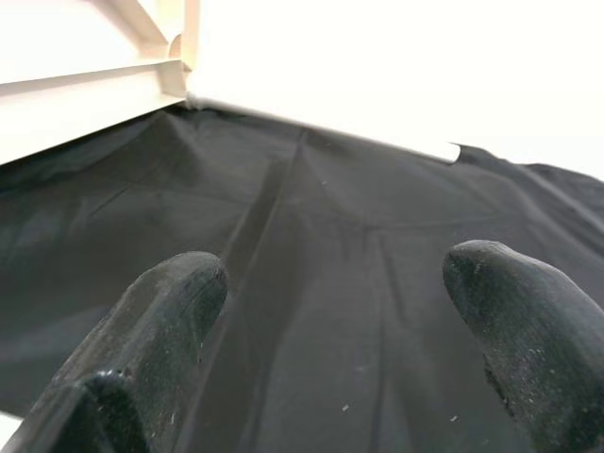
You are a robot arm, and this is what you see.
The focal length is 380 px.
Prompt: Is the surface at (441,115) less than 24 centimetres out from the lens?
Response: No.

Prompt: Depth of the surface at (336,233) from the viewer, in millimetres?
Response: 283

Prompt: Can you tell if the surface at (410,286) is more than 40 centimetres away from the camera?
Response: No.

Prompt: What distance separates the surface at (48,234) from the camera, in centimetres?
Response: 22.7

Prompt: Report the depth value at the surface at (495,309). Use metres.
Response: 0.079

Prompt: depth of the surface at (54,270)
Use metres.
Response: 0.198

